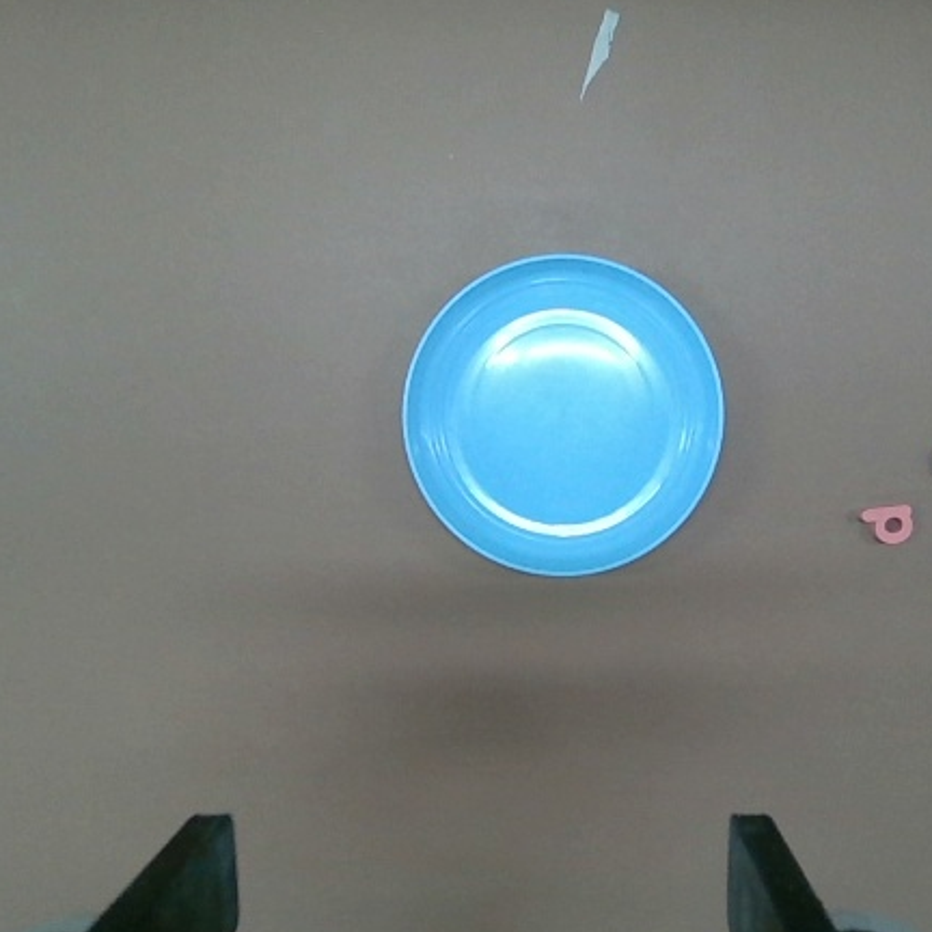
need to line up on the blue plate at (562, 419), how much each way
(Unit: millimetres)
Right by 25 mm and up by 91 mm.

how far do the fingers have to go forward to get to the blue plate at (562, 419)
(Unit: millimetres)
379 mm.

